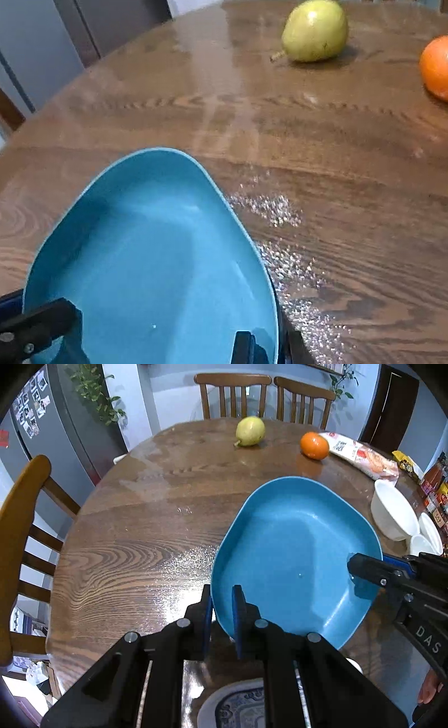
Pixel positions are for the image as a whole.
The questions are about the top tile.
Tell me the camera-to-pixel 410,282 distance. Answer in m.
0.164 m
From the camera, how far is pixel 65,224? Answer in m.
0.165 m
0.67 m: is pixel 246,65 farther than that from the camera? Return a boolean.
False
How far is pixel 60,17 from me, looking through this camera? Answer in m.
0.900 m
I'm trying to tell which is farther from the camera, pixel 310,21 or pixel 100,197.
Pixel 310,21
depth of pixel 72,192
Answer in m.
0.274 m
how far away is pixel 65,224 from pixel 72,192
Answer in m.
0.118 m
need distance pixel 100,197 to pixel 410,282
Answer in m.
0.162 m
